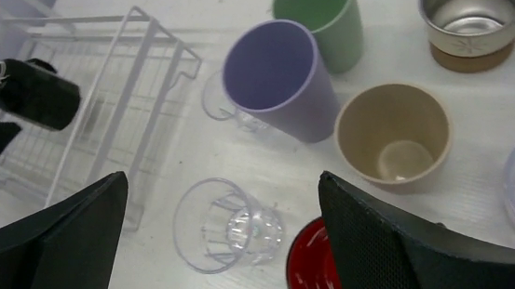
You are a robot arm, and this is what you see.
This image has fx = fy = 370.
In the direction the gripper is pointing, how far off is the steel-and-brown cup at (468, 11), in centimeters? About 22.2 centimeters.
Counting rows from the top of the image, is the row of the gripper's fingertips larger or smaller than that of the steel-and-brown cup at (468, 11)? Larger.
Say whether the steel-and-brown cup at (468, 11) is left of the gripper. Nope.
